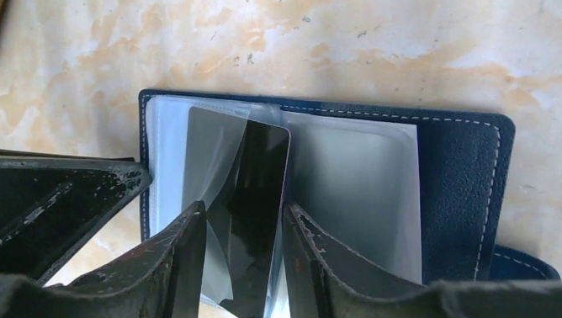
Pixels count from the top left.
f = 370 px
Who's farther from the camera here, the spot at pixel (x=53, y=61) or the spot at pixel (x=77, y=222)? spot at pixel (x=53, y=61)
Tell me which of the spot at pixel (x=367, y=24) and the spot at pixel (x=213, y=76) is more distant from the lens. spot at pixel (x=213, y=76)
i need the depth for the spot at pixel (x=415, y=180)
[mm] 123
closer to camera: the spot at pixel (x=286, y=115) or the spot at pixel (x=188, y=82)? spot at pixel (x=286, y=115)
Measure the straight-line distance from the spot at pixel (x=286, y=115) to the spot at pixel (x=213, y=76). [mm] 42
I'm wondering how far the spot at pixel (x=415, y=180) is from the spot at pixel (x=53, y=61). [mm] 221
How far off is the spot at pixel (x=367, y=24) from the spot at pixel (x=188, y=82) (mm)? 85
